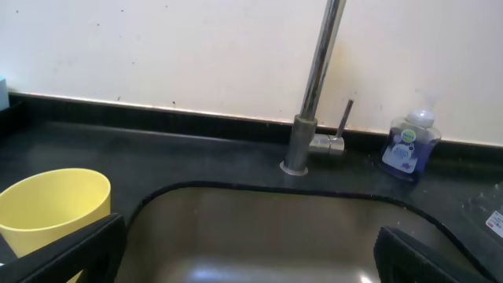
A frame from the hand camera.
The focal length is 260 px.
Explaining to a person looking back at the camera: is the tap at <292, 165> on their left or right relative to the soap bottle at <414, 137>?
Answer:
Right.
For someone looking through this camera's viewfinder, is the soap bottle at <414, 137> on their left or right?
Answer:
Right.
Which way, left or right, should a helper shove the tap, as seen by the camera, so the gap between it and the gripper grows?
Answer:
Right.
